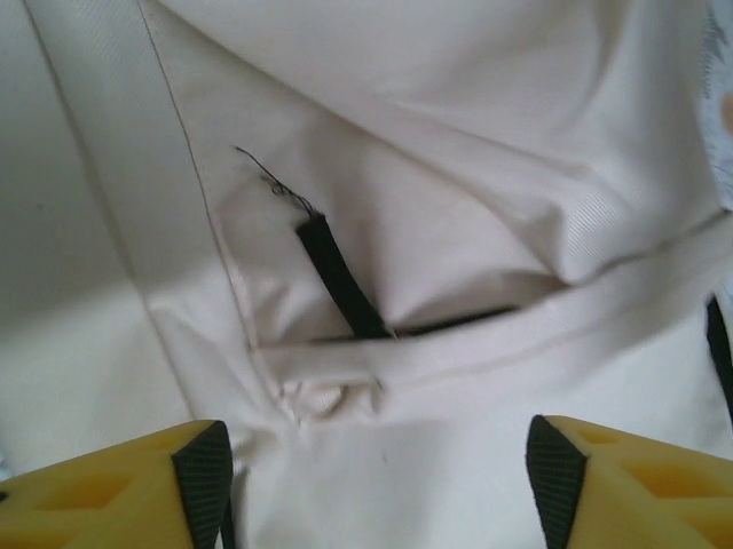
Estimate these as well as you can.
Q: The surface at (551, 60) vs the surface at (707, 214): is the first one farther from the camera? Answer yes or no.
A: No
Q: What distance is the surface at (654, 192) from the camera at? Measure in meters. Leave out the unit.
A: 0.178
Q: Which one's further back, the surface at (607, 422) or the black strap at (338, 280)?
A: surface at (607, 422)
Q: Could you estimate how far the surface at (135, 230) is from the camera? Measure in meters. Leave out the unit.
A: 0.147
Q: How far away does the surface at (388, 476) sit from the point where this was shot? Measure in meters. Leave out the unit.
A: 0.169
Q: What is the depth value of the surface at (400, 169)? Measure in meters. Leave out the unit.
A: 0.151
